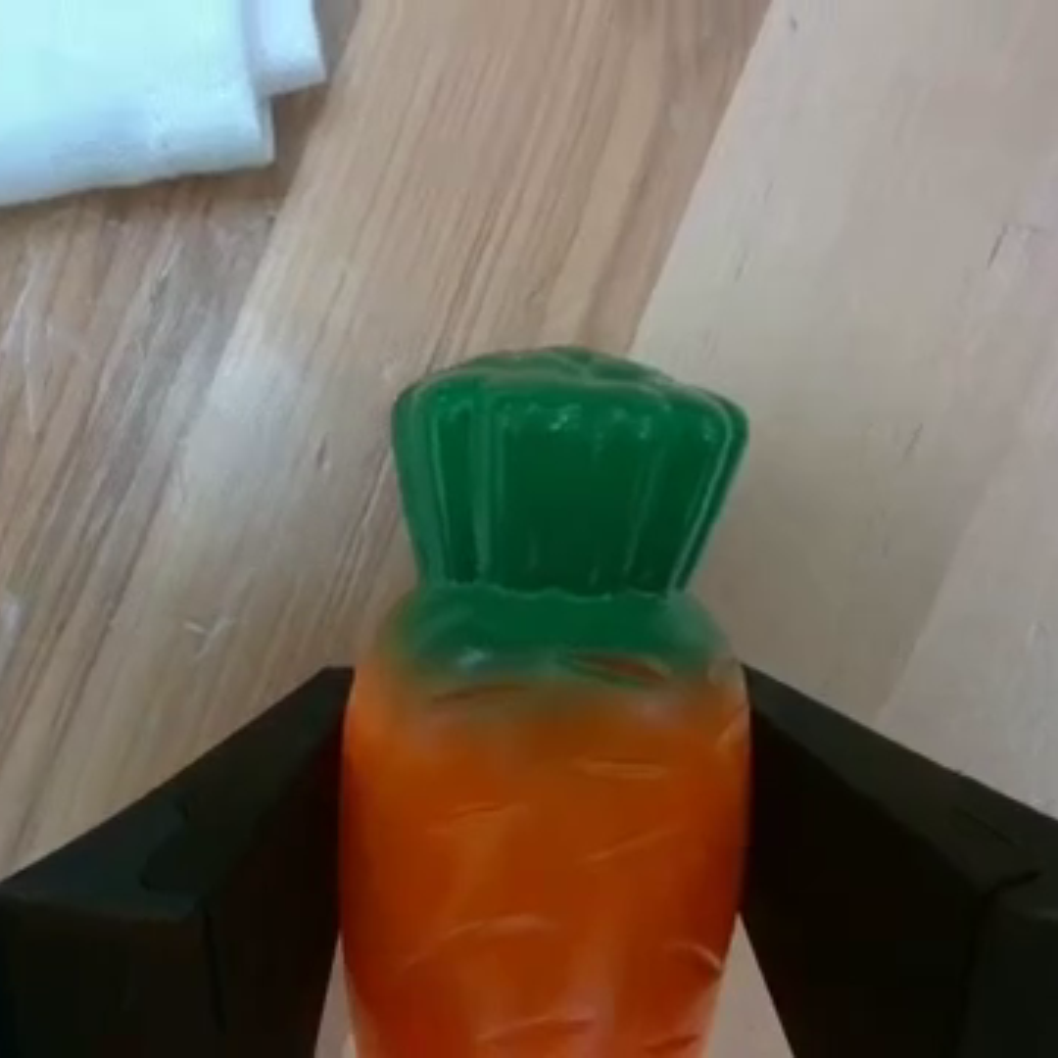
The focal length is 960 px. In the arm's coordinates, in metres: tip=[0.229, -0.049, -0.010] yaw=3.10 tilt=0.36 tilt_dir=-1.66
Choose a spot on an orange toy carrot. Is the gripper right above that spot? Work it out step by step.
Orange toy carrot: at (545, 794)
Going straight down, the gripper lands at: (523, 705)
Offset right in the image ≈ -0.001 m
Offset up in the image ≈ -0.002 m
Image right, in the arm's axes = (cos(yaw), sin(yaw)) = (cos(3.10), sin(3.10)) = (-0.999, 0.042)
Image up, in the arm's axes = (-sin(yaw), cos(yaw)) = (-0.042, -0.999)
Move = offset right × image right + offset up × image up = -0.001 × (-0.999, 0.042) + (-0.002) × (-0.042, -0.999) = (0.001, 0.002) m
New position = tip + move = (0.229, -0.049) + (0.001, 0.002) = (0.230, -0.047) m
Length of the move = √(0.001² + 0.002²) = 0.002 m
Lined up (within 0.02 m)? 0.002 < 0.02, so yes
